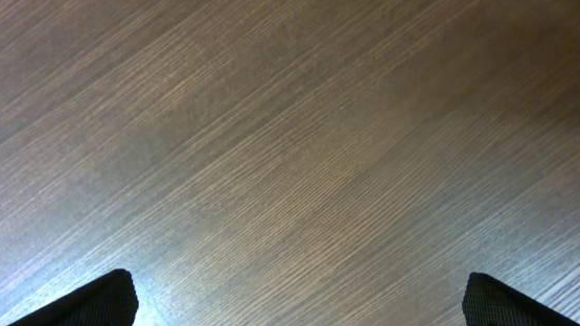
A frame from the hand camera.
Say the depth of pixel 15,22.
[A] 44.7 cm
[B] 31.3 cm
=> B
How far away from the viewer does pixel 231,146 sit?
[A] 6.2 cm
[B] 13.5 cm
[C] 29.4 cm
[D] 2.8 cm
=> C
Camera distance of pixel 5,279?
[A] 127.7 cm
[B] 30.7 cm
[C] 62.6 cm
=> B
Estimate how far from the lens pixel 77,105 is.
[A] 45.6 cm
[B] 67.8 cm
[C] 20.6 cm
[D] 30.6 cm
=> D
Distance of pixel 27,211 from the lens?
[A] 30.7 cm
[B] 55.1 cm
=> A
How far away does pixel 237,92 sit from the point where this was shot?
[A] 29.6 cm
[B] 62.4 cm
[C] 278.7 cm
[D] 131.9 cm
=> A
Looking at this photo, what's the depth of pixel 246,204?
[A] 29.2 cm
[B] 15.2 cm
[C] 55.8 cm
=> A
